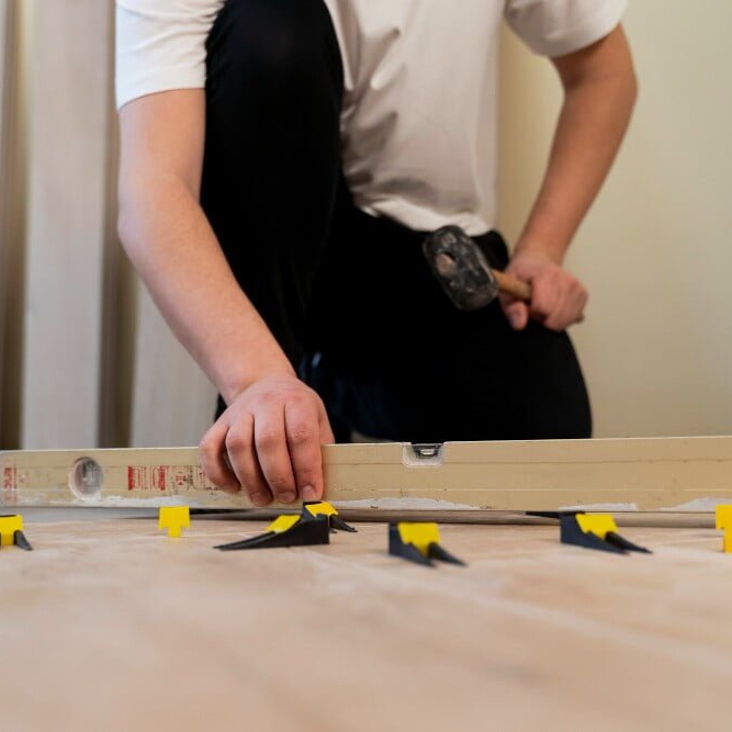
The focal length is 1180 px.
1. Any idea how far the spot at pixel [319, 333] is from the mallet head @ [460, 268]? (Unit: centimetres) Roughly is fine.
24
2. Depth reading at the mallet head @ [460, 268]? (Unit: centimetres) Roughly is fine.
121
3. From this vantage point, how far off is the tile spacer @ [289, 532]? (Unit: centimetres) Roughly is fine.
75
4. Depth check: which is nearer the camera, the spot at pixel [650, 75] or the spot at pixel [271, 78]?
spot at pixel [271, 78]
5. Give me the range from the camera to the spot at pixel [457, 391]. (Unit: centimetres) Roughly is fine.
133
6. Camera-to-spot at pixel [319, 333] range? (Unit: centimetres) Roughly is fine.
140
